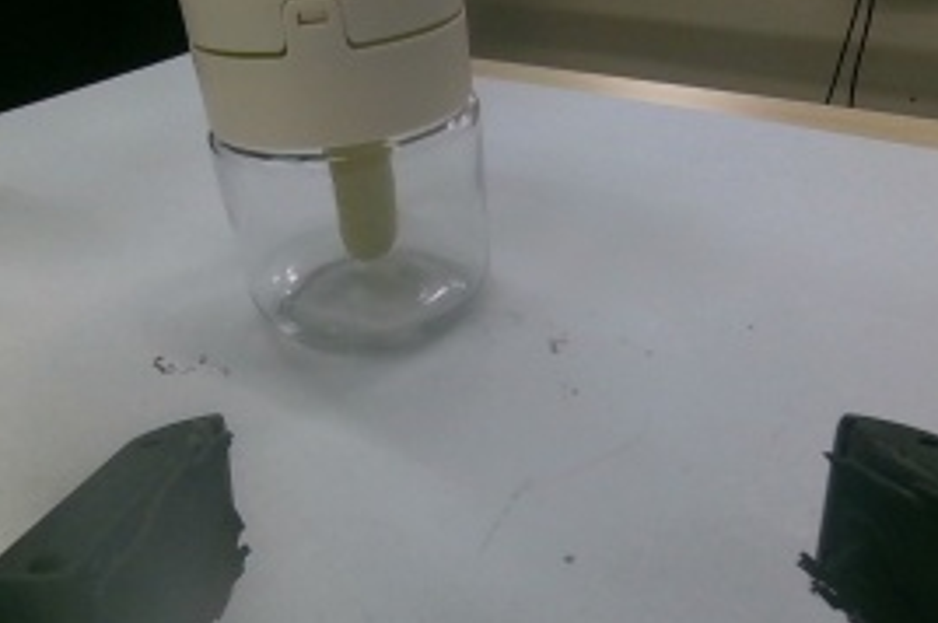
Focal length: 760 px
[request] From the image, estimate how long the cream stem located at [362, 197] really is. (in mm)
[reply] It measures roughly 34 mm.
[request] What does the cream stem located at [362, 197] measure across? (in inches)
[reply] I'd estimate 0.6 in.
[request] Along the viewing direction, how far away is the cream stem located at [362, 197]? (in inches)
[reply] Depth: 8.6 in.
